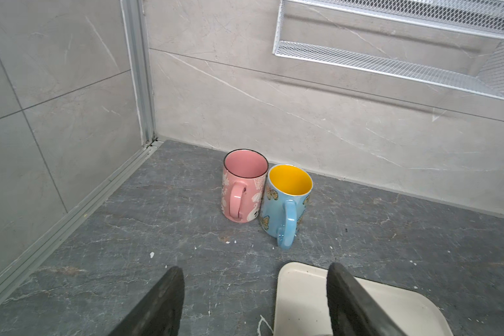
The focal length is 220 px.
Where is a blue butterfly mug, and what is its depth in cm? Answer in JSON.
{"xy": [289, 181], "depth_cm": 43.9}
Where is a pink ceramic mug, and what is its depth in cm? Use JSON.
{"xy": [246, 165], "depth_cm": 45.2}
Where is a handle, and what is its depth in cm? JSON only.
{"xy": [285, 238], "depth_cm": 35.3}
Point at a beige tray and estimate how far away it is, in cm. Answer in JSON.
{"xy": [302, 316], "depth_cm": 32.6}
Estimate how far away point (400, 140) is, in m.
0.575
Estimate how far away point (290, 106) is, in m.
0.579
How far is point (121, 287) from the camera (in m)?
0.325
